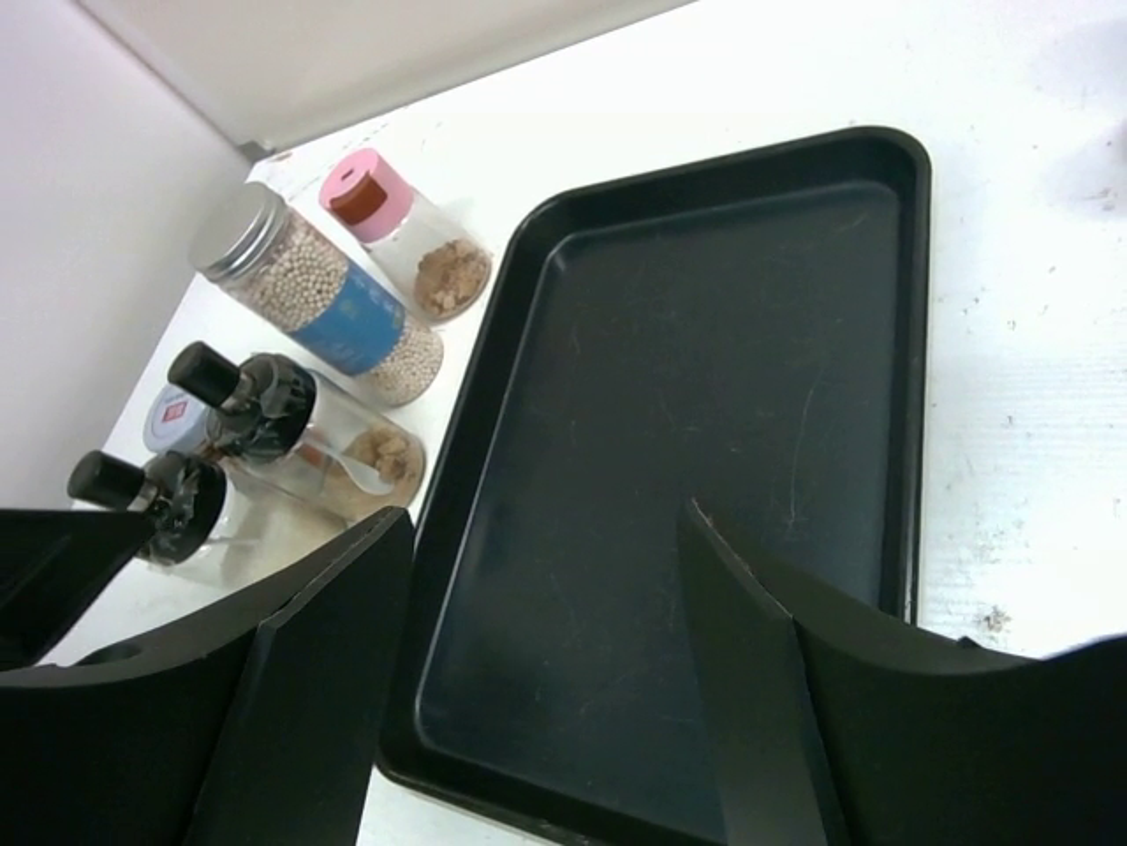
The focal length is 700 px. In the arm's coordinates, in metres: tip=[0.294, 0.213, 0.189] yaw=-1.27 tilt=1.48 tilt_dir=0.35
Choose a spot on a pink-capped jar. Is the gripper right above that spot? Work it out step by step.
Pink-capped jar: pixel (428, 256)
Where the gripper would land: (768, 684)
Error right in the image ≈ -0.154 m
Error up in the image ≈ 0.272 m
Image right, in the arm's axes = (cos(yaw), sin(yaw)) = (cos(-1.27), sin(-1.27)) = (0.296, -0.955)
Image up, in the arm's axes = (-sin(yaw), cos(yaw)) = (0.955, 0.296)
Move = error right · image right + error up · image up = -0.154 · (0.296, -0.955) + 0.272 · (0.955, 0.296) = (0.214, 0.228) m
New position = tip + move = (0.294, 0.213) + (0.214, 0.228) = (0.508, 0.441) m
Distance to move = √(0.214² + 0.228²) = 0.313 m
Lined up (within 0.02 m)? 0.313 ≥ 0.02, so no
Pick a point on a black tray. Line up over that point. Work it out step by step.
Black tray: pixel (701, 330)
Where the gripper would land: (768, 684)
Error right in the image ≈ -0.002 m
Error up in the image ≈ 0.179 m
Image right, in the arm's axes = (cos(yaw), sin(yaw)) = (cos(-1.27), sin(-1.27)) = (0.296, -0.955)
Image up, in the arm's axes = (-sin(yaw), cos(yaw)) = (0.955, 0.296)
Move = error right · image right + error up · image up = -0.002 · (0.296, -0.955) + 0.179 · (0.955, 0.296) = (0.170, 0.055) m
New position = tip + move = (0.294, 0.213) + (0.170, 0.055) = (0.464, 0.268) m
Distance to move = √(0.170² + 0.055²) = 0.179 m
Lined up before moving (within 0.02 m)? 0.179 ≥ 0.02, so no
